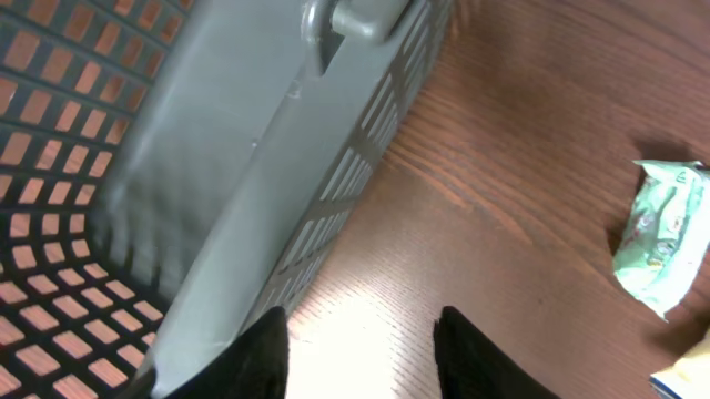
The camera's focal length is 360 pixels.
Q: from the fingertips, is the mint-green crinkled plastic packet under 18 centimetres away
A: No
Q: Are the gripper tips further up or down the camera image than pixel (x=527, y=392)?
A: Up
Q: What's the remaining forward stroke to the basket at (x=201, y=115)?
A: About 28.2 centimetres
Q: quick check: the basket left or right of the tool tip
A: Left
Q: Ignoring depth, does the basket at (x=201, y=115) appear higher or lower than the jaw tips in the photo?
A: Higher
